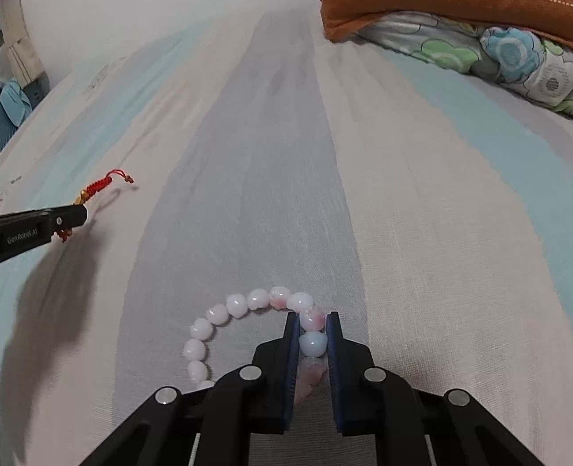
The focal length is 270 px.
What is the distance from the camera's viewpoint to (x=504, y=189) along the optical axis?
18.0 cm

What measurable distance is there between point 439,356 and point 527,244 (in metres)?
0.12

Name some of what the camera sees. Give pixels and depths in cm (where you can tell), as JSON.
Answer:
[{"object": "red tuft", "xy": [102, 185], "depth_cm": 20.7}, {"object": "folded floral quilt", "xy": [542, 68]}, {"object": "pink bead bracelet", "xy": [237, 307]}]

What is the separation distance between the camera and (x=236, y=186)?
206mm

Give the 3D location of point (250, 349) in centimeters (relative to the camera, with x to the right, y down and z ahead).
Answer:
(-1.9, 5.8, 12.6)

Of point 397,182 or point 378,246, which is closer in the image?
point 378,246

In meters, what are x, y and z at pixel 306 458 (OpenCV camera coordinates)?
(0.006, 0.100, 0.091)

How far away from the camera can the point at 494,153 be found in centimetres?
21.5

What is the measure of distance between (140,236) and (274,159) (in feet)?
0.41

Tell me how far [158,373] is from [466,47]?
679 millimetres

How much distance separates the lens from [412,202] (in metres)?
0.18

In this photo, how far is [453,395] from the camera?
5.4 centimetres

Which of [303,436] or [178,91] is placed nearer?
[303,436]

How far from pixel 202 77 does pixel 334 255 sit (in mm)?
445

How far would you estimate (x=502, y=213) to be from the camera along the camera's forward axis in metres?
0.16

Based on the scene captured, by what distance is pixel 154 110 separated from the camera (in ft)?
1.18

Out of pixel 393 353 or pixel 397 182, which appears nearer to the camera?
pixel 393 353

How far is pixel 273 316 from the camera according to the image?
0.445ft
